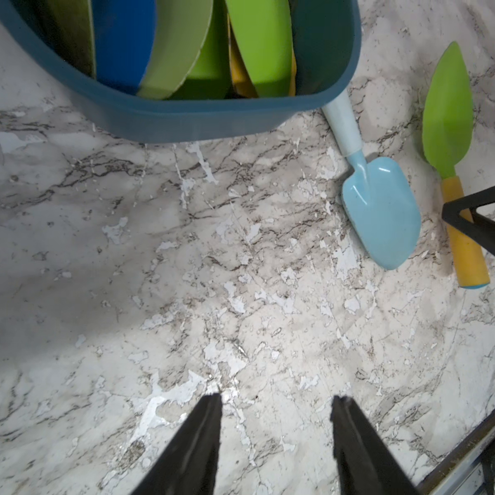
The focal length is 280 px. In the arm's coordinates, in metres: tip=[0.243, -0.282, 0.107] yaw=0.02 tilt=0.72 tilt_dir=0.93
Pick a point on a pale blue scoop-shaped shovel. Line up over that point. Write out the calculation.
Pale blue scoop-shaped shovel: at (381, 210)
Going straight down, the gripper lands at: (205, 347)
Error right in the image ~ 0.146 m
Error up in the image ~ 0.095 m
Image right, in the arm's axes = (cos(yaw), sin(yaw)) = (cos(0.02), sin(0.02)) = (1.000, 0.020)
Image up, in the arm's axes = (-sin(yaw), cos(yaw)) = (-0.020, 1.000)
Move = error right * image right + error up * image up = 0.146 * (1.000, 0.020) + 0.095 * (-0.020, 1.000) = (0.144, 0.098) m
Target = tip + move = (0.243, -0.282) + (0.144, 0.098) = (0.387, -0.184) m
Distance to move = sqrt(0.144**2 + 0.098**2) = 0.174 m
Lined up already (within 0.02 m)? 0.174 >= 0.02, so no
